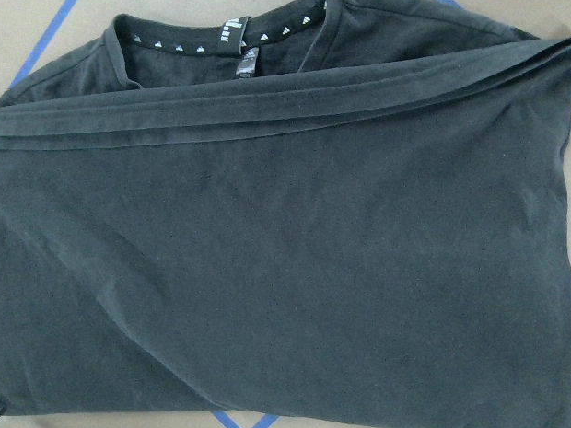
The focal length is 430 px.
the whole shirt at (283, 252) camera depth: 37.1 cm
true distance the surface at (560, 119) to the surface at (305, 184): 20.2 cm
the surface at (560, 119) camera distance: 32.4 cm
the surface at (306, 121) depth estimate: 35.9 cm
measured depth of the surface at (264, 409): 37.5 cm
